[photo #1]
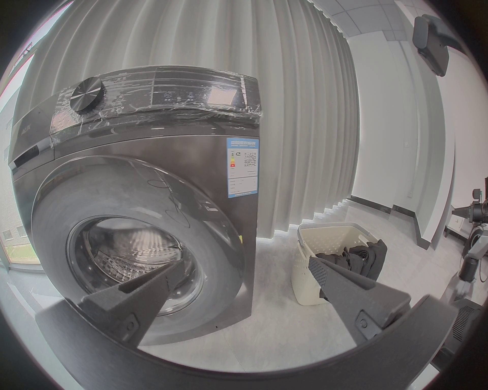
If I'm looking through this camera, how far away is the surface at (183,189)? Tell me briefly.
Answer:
Depth: 17.6 centimetres.
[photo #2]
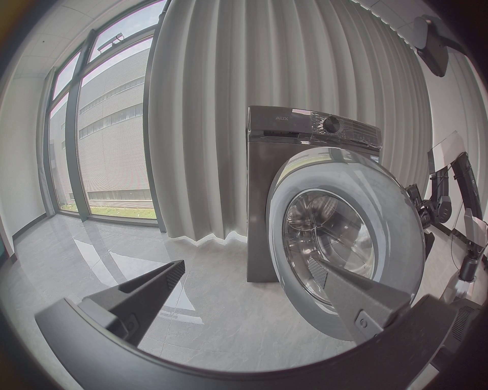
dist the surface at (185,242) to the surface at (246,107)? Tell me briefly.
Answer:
About 108.8 centimetres apart.
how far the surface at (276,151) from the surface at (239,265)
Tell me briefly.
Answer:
~72.2 centimetres
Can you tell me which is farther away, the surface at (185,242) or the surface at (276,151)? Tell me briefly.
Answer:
The surface at (185,242) lies farther out.
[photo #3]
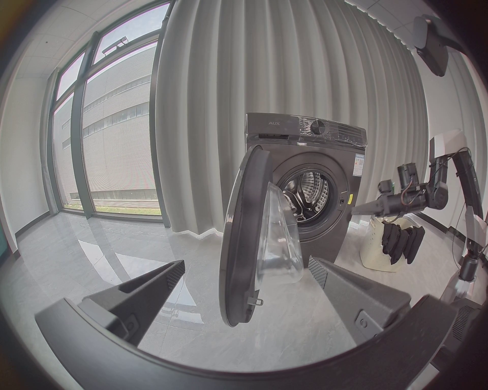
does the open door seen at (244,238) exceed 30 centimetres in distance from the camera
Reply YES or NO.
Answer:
NO
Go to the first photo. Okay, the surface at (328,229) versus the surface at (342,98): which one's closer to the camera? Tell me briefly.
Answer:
The surface at (328,229) is nearer the lens.
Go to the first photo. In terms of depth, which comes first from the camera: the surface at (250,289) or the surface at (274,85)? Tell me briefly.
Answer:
The surface at (250,289) is in front.
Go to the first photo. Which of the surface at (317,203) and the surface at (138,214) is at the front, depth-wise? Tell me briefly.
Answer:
It's the surface at (138,214).
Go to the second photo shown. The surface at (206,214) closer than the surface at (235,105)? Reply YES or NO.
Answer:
NO
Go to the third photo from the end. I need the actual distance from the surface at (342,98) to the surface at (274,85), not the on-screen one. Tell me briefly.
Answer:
Around 109.3 centimetres.
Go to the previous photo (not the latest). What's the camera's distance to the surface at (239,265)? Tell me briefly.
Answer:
Estimated at 79.7 centimetres.
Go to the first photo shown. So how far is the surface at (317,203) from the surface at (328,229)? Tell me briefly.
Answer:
Roughly 85.6 centimetres in a straight line.
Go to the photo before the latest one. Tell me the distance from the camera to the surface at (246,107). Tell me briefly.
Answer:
Approximately 71.5 centimetres.
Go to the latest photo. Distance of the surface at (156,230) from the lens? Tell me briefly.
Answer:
Depth: 112.3 centimetres.
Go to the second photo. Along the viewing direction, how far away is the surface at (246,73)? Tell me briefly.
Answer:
The surface at (246,73) sits about 63.9 centimetres away.
